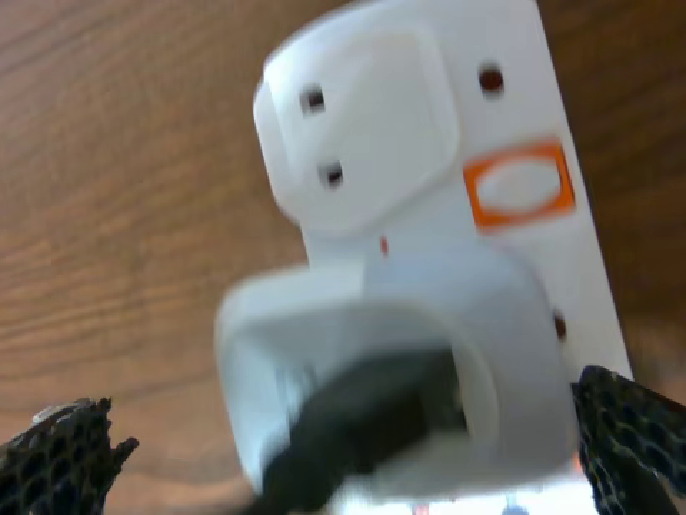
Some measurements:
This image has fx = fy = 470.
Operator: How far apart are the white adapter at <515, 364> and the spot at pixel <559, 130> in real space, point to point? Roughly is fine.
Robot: 55 mm
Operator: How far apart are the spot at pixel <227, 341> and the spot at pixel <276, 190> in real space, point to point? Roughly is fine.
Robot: 40 mm
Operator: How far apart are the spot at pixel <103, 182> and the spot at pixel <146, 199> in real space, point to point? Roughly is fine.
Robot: 23 mm
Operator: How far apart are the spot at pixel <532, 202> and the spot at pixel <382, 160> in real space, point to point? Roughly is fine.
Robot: 34 mm
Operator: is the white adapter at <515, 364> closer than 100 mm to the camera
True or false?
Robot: True
